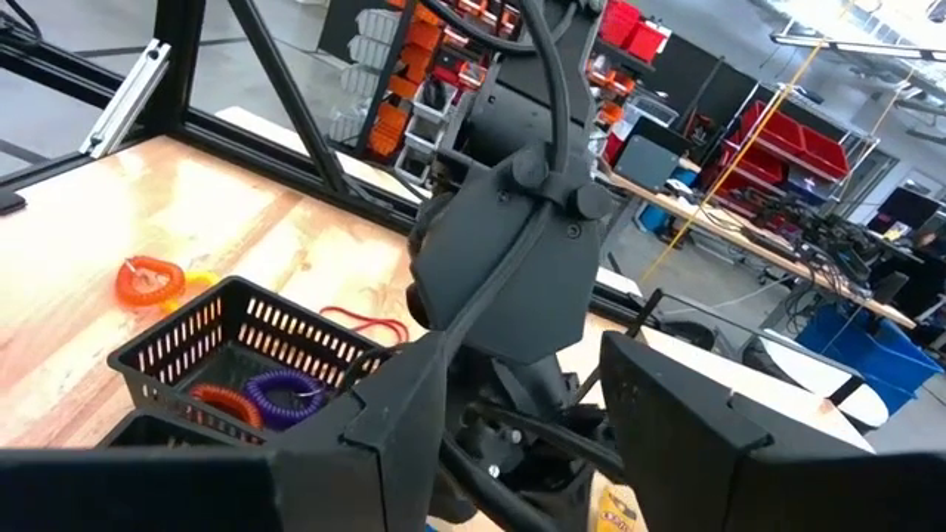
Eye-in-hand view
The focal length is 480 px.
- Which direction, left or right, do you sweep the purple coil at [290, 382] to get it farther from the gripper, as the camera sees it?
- Left
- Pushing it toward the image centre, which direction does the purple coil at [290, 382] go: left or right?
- Right
